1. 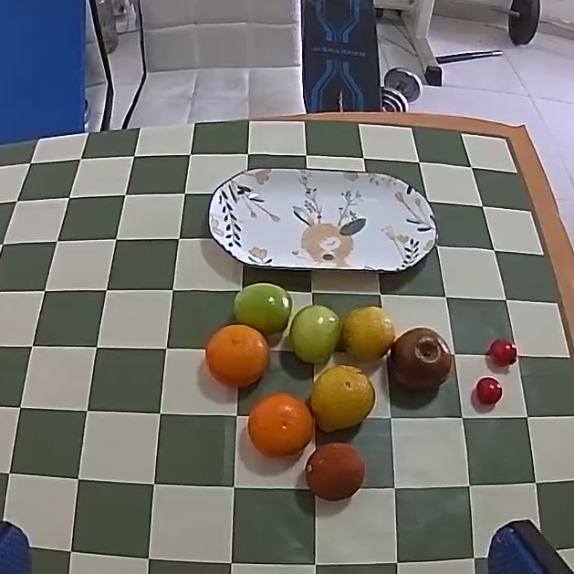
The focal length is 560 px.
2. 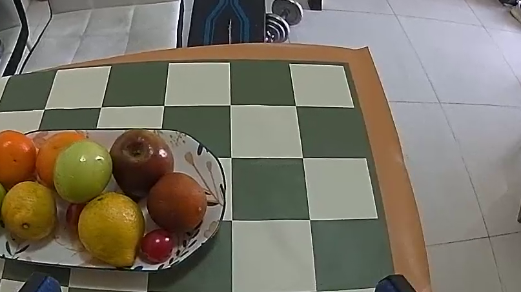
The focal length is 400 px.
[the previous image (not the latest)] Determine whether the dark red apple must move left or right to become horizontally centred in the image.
Left

